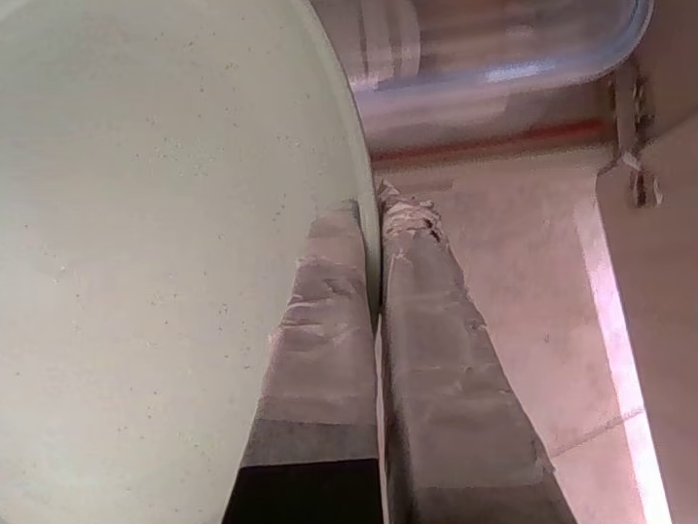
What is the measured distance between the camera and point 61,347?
0.581ft

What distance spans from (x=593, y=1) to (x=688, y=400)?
29.0 cm

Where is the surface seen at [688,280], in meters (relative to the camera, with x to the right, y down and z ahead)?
(0.218, 0.012, 0.411)

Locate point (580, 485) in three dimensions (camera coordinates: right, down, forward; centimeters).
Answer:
(22.2, 21.5, 61.4)

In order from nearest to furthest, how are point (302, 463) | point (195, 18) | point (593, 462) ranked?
point (302, 463) → point (195, 18) → point (593, 462)

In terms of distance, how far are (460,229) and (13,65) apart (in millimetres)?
516

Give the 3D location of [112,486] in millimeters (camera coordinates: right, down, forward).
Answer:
(-66, 62, 171)

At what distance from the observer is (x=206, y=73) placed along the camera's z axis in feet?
0.514

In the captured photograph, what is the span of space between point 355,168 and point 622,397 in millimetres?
570

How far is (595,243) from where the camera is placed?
2.054 feet

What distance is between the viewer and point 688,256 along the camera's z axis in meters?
0.403

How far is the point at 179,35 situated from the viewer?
0.157 m

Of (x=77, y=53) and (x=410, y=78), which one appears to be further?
(x=410, y=78)

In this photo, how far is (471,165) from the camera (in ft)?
1.727

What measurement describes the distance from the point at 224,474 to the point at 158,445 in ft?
0.071

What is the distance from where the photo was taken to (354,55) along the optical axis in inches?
14.21

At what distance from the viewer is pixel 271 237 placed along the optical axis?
0.155 meters

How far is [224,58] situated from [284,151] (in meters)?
0.029

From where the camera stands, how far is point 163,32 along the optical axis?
0.159 m

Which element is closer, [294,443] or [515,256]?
[294,443]

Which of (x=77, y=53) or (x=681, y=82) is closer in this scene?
(x=77, y=53)

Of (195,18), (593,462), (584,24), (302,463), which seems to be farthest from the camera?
(593,462)

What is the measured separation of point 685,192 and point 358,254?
0.340 meters
